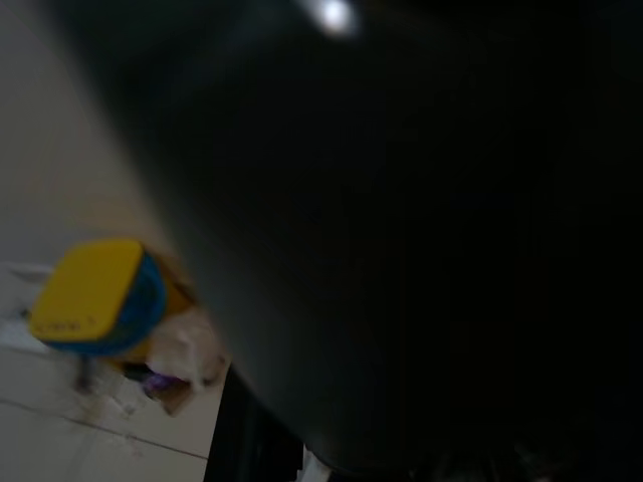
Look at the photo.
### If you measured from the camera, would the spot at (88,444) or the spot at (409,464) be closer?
The spot at (409,464)

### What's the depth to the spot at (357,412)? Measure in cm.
9.6 cm

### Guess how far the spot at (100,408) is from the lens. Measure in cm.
98.7 cm

